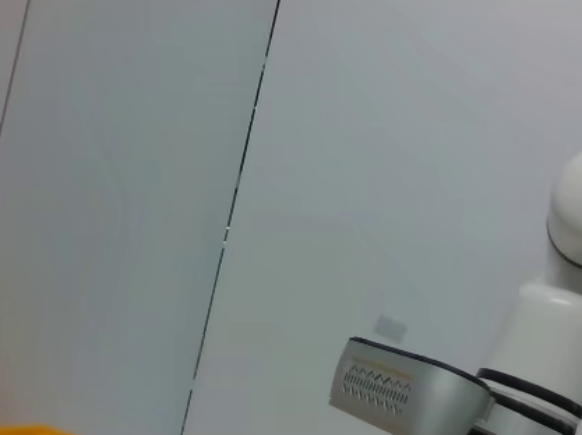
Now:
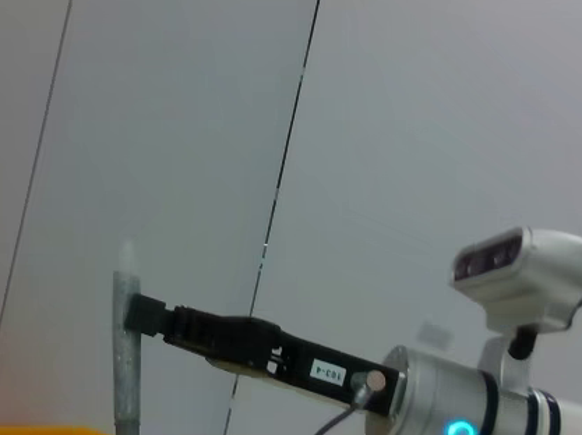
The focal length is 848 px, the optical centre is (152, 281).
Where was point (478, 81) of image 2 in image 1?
[435, 76]
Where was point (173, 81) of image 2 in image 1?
[133, 73]
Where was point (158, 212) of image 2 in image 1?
[117, 206]
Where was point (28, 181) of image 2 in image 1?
out of view
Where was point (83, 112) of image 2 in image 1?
[41, 105]
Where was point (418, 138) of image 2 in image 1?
[376, 132]
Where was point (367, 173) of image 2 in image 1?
[326, 166]
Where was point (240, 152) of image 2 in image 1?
[200, 144]
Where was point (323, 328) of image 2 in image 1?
[281, 321]
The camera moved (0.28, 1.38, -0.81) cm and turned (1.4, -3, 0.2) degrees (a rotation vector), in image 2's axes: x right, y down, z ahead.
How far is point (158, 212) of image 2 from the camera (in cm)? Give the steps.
Match in image 1: (117, 206)
Lens distortion: small
With the camera's turn undone = (117, 206) rotated by (-1.4, 3, -0.2) degrees = (161, 227)
Parallax in y = 227 - 212 = 15 px
Pixels from centre = 227 - 281 = -54 px
Depth = (focal length * move down - pixels from centre * move ahead) / parallax = (848 * 1.38 - (-54) * (-0.81)) / 15 = (1170.24 - 43.74) / 15 = 1126.5 / 15 = 75.1 cm
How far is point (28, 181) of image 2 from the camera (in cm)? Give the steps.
Match in image 1: out of view, so can't triangulate
Depth: about 61.3 cm
